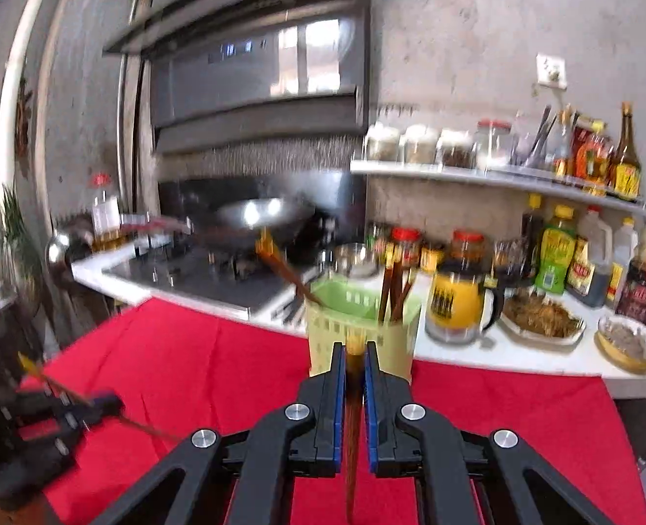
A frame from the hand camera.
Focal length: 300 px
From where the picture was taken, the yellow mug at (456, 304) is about 45 centimetres away.
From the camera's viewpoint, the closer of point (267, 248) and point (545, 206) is point (267, 248).
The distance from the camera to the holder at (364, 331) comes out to 33 centimetres.
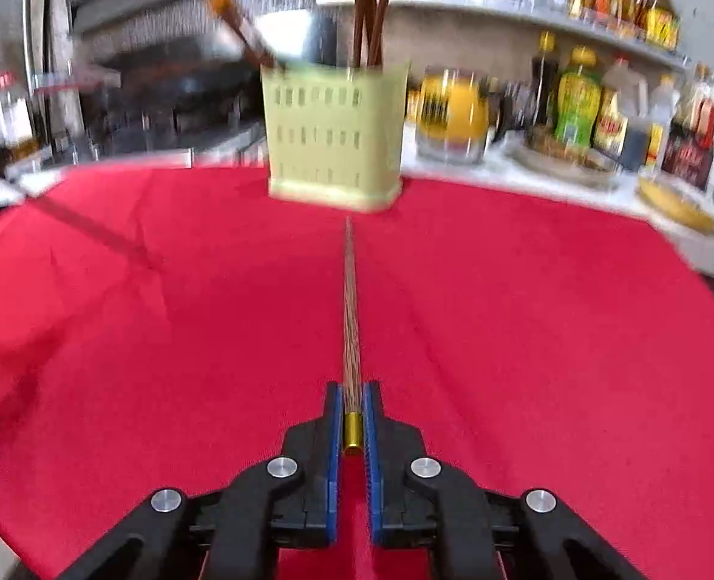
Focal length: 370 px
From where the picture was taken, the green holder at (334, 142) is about 34 centimetres away.
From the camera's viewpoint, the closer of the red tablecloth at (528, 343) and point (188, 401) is point (188, 401).
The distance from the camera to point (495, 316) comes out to 23 centimetres.
